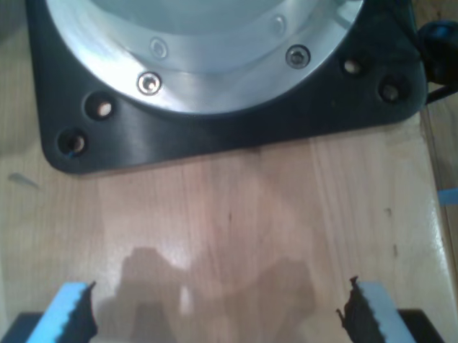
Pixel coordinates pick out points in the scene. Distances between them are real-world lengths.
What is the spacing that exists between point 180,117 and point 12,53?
3.14 inches

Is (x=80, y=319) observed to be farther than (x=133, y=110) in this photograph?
No

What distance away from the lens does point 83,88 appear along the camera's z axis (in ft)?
0.570

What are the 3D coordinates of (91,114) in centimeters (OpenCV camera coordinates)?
(-5.4, -2.2, 17.4)

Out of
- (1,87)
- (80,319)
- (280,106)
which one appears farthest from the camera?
(1,87)

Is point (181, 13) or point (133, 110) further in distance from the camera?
point (133, 110)

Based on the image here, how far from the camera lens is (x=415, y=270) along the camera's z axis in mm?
165

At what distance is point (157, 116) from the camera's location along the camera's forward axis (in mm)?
163

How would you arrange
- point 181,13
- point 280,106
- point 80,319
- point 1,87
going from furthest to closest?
point 1,87
point 280,106
point 80,319
point 181,13

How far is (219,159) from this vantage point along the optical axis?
6.79 inches

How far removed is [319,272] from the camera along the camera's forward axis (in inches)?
6.57

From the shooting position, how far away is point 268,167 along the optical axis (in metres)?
0.171

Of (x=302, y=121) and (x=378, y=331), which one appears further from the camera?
(x=302, y=121)

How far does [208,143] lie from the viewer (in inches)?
6.67

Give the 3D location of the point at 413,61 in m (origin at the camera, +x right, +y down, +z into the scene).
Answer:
(0.069, -0.041, 0.166)

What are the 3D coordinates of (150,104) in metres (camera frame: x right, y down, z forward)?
(-0.028, -0.024, 0.156)

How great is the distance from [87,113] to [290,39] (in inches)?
3.50

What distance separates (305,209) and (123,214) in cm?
7.1

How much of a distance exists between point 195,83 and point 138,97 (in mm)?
23

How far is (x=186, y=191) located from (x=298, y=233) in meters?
0.046

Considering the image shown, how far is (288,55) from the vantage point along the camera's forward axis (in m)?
0.135

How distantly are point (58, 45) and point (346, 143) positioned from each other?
0.119 meters

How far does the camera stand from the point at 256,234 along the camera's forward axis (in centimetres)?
16.9
